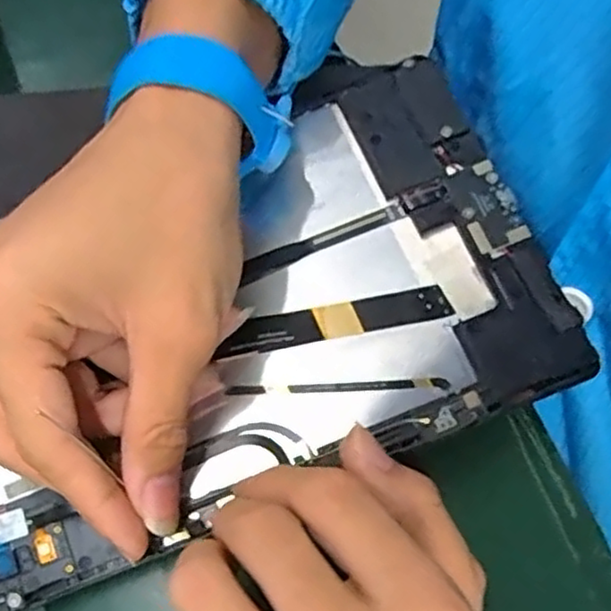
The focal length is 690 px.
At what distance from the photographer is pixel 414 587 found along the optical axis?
0.560 feet

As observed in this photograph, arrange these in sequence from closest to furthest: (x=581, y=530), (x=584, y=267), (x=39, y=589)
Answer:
1. (x=39, y=589)
2. (x=581, y=530)
3. (x=584, y=267)

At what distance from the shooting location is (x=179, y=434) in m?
0.222

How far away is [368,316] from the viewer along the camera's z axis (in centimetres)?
26.7

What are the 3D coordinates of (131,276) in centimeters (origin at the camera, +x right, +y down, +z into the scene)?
(-5.3, -0.7, 20.6)

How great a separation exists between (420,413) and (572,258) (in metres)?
0.108

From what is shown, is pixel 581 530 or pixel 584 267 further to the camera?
pixel 584 267

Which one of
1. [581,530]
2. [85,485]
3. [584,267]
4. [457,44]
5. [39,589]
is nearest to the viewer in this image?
[85,485]

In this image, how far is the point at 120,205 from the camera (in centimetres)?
21.1

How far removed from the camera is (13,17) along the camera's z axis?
0.354 metres

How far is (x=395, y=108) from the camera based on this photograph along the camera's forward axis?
11.90 inches

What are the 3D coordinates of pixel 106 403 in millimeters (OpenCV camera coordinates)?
(-71, 36, 236)

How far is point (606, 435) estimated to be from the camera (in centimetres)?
33.6

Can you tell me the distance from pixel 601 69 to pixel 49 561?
280mm

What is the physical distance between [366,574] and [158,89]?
0.166 metres

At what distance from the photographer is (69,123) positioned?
12.48 inches

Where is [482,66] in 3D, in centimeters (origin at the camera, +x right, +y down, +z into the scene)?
(7.8, -10.3, 33.5)

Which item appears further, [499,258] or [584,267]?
[584,267]

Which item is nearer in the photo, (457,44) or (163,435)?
(163,435)

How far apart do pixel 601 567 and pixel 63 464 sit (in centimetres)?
19.6

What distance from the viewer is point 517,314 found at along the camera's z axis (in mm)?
265

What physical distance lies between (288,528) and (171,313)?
73mm

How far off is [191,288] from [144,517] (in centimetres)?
7.6
